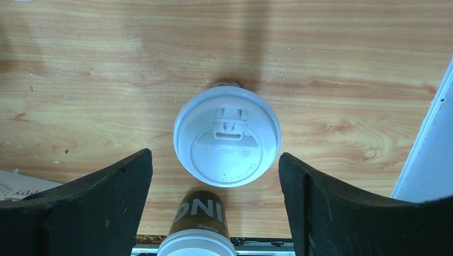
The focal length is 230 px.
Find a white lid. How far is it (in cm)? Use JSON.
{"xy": [227, 135], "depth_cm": 18.1}
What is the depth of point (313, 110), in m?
0.280
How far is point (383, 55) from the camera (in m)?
0.252
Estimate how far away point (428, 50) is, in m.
0.250
